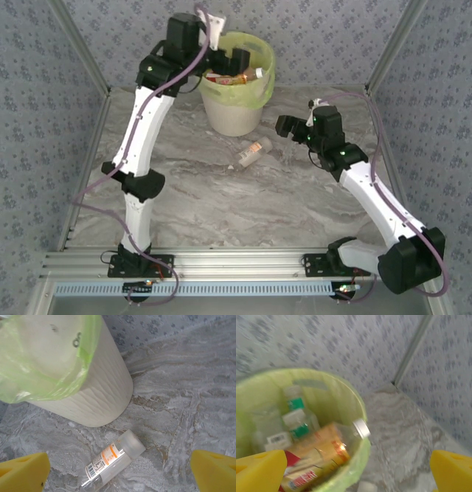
### how far the bag seen at (44, 359) from gripper fingers
Answer in cm. Just the number.
15.9

